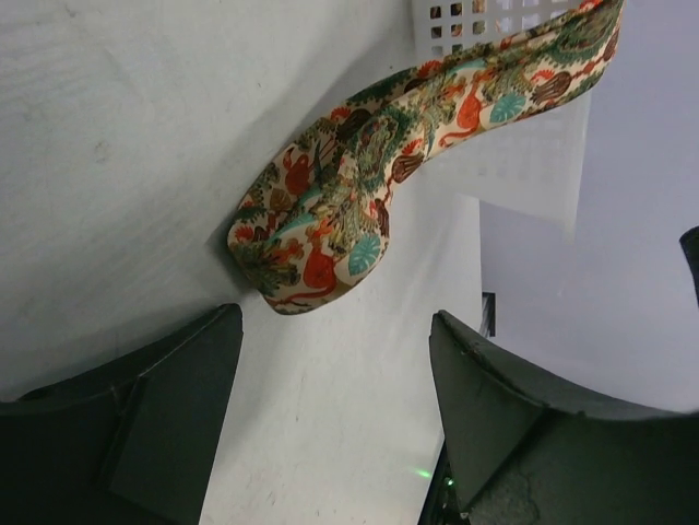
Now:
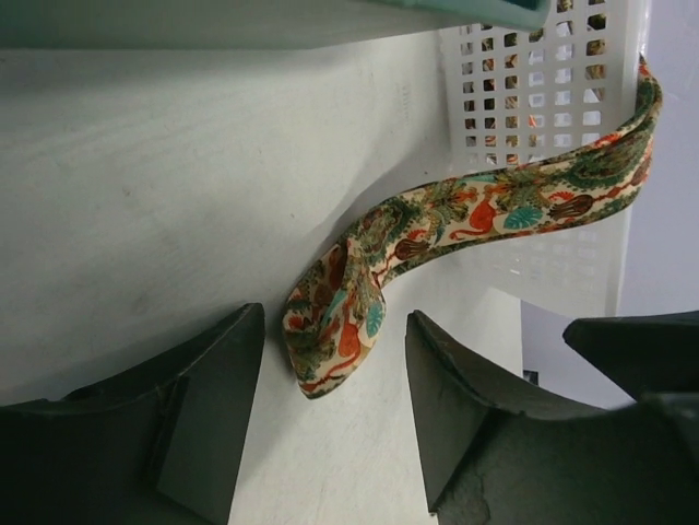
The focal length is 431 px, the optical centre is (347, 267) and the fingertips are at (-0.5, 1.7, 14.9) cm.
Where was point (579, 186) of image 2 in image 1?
[559, 61]
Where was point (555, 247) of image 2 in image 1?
[522, 139]
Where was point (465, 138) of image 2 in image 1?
[430, 29]
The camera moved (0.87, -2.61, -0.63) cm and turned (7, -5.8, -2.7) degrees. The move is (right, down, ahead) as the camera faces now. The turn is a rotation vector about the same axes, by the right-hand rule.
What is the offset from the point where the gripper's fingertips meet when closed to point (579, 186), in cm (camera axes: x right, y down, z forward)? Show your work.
Match in image 1: (559, 61)
Lens distortion: small
With the camera's turn undone = (559, 61) rotated by (-7, 5.8, 2.7) degrees = (613, 124)
Shift in y = 124 − 186 = -62 px
Pixels from centre = 124 − 267 = -143 px
Depth = (focal length × move down − pixels from centre × move ahead) ÷ shift = (431 × (-2.61) − (-143) × (-0.63)) ÷ (-62) = (-1124.91 − 90.09) ÷ (-62) = -1215 ÷ (-62) = 19.6 cm
Right of the camera = (x − centre x) × depth ÷ focal length = (579 − 347) × 19.6 ÷ 431 = 10.6 cm
Down from the camera = (y − centre y) × depth ÷ focal length = (186 − 267) × 19.6 ÷ 431 = -3.7 cm
Offset = (right, down, depth) − fingertips = (10.6, -3.7, 19.6) − (-0.5, 1.7, 14.9) = (11.1, -5.4, 4.7) cm
Would the fingertips close on that exact spot? no
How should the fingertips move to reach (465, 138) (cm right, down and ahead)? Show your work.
Match in image 1: (430, 29)
Lens distortion: small
With the camera's turn undone = (430, 29) rotated by (-7, 5.8, 2.7) degrees = (480, 94)
Shift in y = 94 − 138 = -44 px
Pixels from centre = 94 − 267 = -173 px
Depth = (focal length × move down − pixels from centre × move ahead) ÷ shift = (431 × (-2.61) − (-173) × (-0.63)) ÷ (-44) = (-1124.91 − 108.99) ÷ (-44) = -1233.9 ÷ (-44) = 28.0 cm
Right of the camera = (x − centre x) × depth ÷ focal length = (465 − 347) × 28.0 ÷ 431 = 7.7 cm
Down from the camera = (y − centre y) × depth ÷ focal length = (138 − 267) × 28.0 ÷ 431 = -8.4 cm
Offset = (right, down, depth) − fingertips = (7.7, -8.4, 28.0) − (-0.5, 1.7, 14.9) = (8.2, -10.1, 13.1) cm
Would the fingertips close on that exact spot? no
